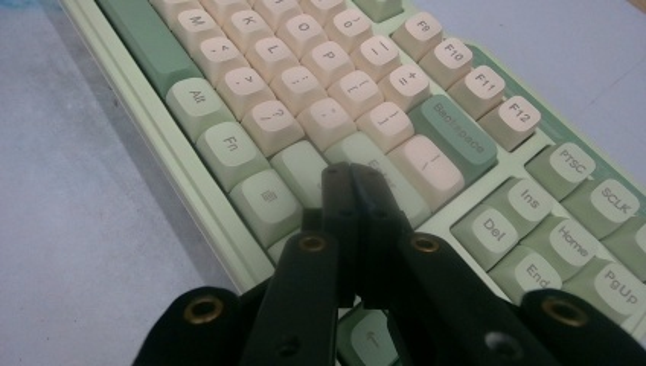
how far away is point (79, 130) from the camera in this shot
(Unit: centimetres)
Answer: The camera is 13.6cm from point (79, 130).
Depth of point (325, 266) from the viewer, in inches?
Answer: Estimated at 2.6in.
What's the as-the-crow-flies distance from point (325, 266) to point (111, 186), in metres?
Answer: About 0.104m, straight-line.
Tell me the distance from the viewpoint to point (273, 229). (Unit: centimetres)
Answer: It's about 10.3cm away.
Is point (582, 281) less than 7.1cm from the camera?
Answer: no
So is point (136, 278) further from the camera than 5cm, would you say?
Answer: yes
